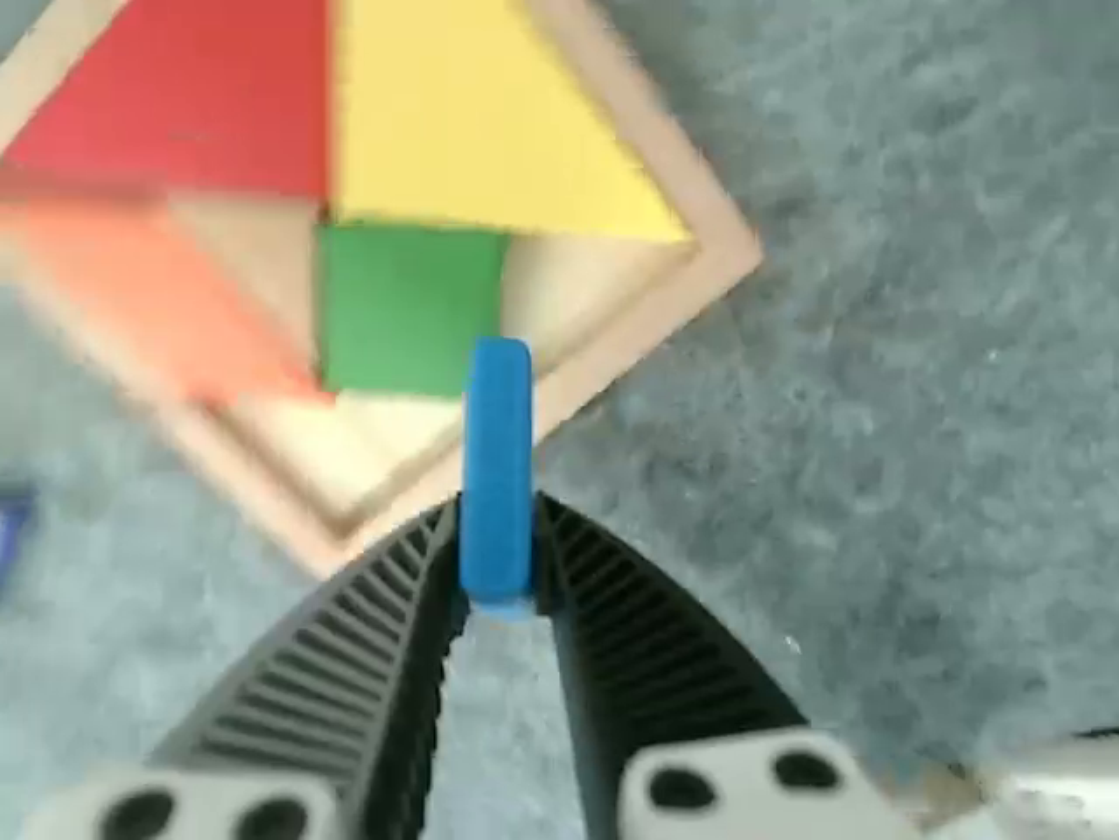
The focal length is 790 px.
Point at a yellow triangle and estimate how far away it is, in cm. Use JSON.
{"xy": [474, 123], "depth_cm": 15.1}
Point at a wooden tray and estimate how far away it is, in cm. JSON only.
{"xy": [705, 279], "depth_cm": 15.9}
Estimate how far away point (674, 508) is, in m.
0.187
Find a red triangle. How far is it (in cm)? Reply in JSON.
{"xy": [193, 105], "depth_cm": 15.3}
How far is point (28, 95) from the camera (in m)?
0.155
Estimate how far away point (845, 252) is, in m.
0.164
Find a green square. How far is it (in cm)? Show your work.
Location: (410, 307)
Edges: (320, 305), (498, 314)
Span in the image = √((498 - 320)² + (314 - 305)²) = 178 px
True span ≈ 3.7 cm
Depth = focal length × true span / span in the image = 790 × 3.7 / 178 = 16.4 cm
